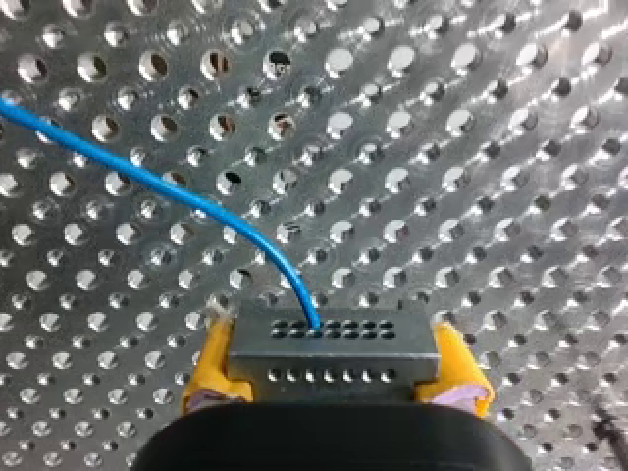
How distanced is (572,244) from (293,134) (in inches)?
4.31

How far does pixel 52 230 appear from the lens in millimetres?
225

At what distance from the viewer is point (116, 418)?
0.881 ft

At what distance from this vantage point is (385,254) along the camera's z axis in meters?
0.222

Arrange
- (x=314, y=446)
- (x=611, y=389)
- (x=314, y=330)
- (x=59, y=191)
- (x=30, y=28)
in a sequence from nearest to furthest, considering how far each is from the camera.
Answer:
(x=314, y=446), (x=314, y=330), (x=30, y=28), (x=59, y=191), (x=611, y=389)

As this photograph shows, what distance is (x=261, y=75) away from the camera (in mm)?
194

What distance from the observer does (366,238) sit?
0.219 metres

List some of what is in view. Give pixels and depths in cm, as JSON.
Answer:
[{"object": "connector", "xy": [334, 348], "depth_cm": 12.7}]

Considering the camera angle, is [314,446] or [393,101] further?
[393,101]

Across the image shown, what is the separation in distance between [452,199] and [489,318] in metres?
0.057

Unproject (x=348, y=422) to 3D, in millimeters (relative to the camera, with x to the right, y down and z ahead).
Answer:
(5, 29, 91)

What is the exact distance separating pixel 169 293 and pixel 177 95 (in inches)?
3.13

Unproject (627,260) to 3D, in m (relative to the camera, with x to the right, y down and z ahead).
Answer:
(0.116, 0.009, 0.218)

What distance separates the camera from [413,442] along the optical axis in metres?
0.086

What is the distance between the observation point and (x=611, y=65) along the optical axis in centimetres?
18.6

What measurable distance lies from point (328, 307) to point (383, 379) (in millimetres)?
108

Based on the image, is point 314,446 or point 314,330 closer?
point 314,446

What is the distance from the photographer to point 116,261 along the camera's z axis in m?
0.230
